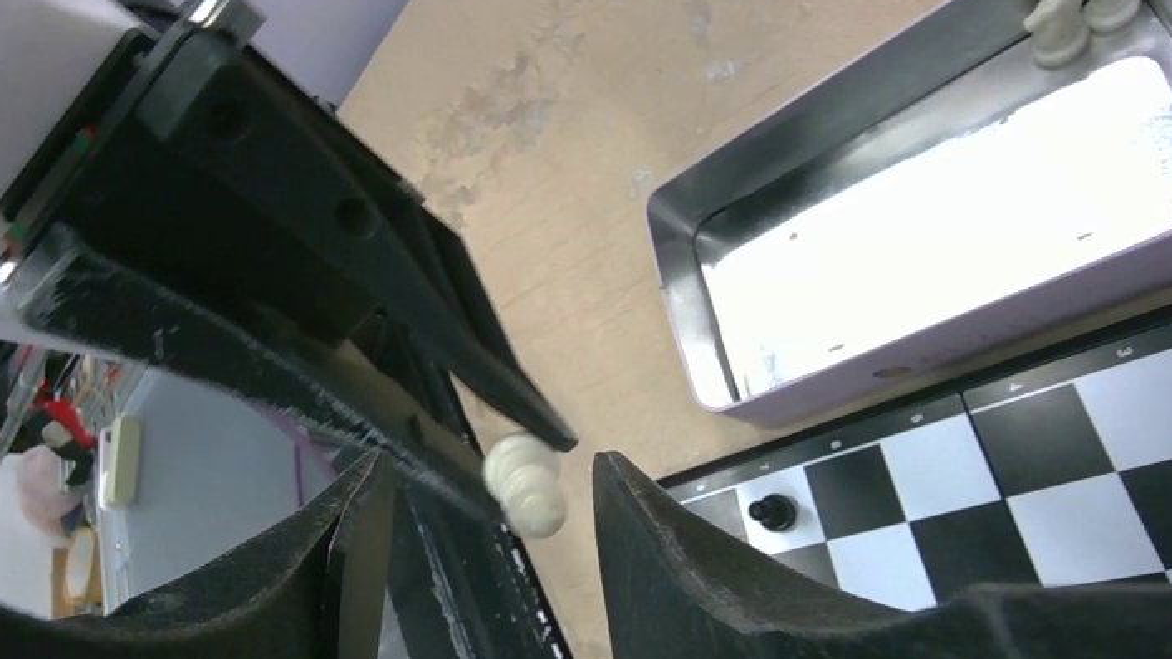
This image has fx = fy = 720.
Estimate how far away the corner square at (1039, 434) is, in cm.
24.0
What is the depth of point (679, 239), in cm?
35.8
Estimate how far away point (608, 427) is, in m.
0.394
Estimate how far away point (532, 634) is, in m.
0.401
